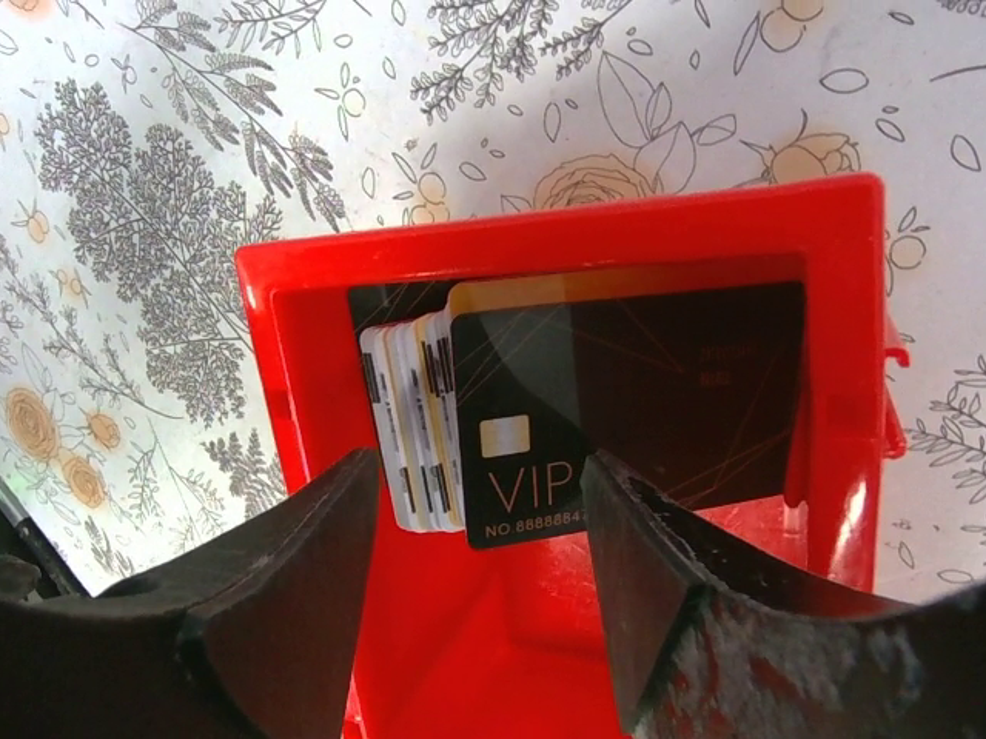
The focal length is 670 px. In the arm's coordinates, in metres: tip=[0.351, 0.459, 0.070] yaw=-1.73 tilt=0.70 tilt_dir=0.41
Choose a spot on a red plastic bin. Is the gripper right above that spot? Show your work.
Red plastic bin: pixel (479, 658)
Where the gripper would land: (480, 458)
Offset right in the image ≈ -0.022 m
Offset up in the image ≈ -0.096 m
Image right, in the arm's axes = (cos(yaw), sin(yaw)) = (cos(-1.73), sin(-1.73)) = (-0.159, -0.987)
Image up, in the arm's axes = (-sin(yaw), cos(yaw)) = (0.987, -0.159)
Move = offset right × image right + offset up × image up = -0.022 × (-0.159, -0.987) + (-0.096) × (0.987, -0.159) = (-0.091, 0.037) m
Goal = tip + move = (0.351, 0.459) + (-0.091, 0.037) = (0.260, 0.496) m
Length of the move = √((-0.091)² + 0.037²) = 0.098 m
Lined up (within 0.02 m)? 0.098 ≥ 0.02, so no
